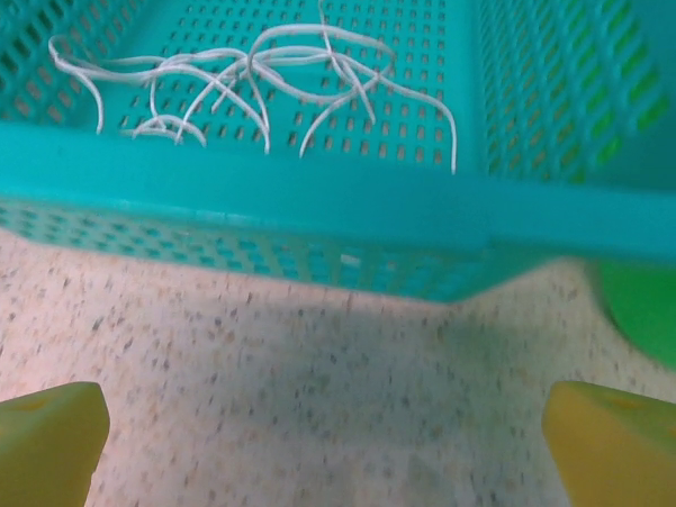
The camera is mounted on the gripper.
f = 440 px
Where do I need to move, side to side and up and down, to be pointing at the teal basket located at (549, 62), in metres? No need to be exact.
0.09 to the right; 0.06 up
how far do I still have to push forward to be even with the teal basket
[metres] No need to be exact. Just the number.
0.11
